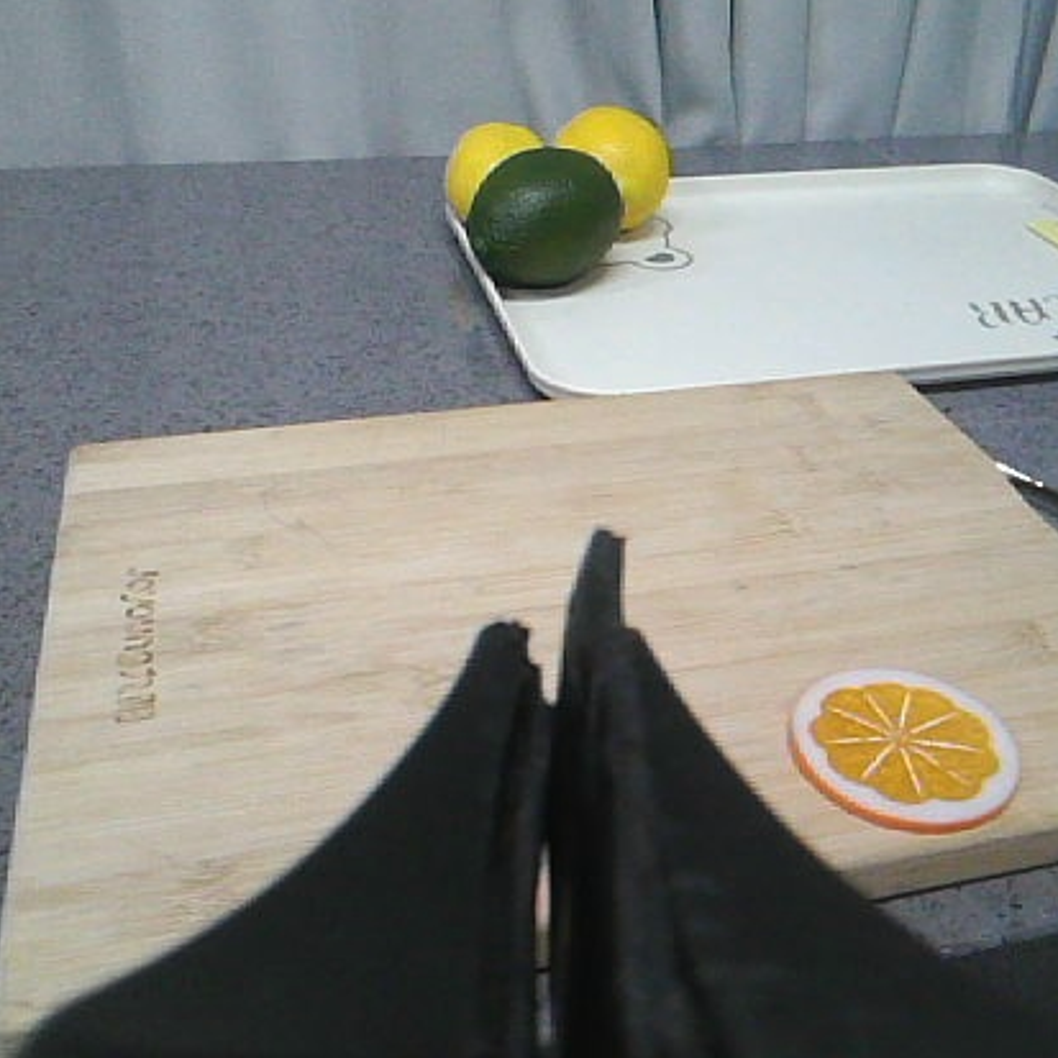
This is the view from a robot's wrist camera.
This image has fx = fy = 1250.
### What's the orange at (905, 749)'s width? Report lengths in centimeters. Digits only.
5.8

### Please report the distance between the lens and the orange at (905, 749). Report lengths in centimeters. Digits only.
32.7

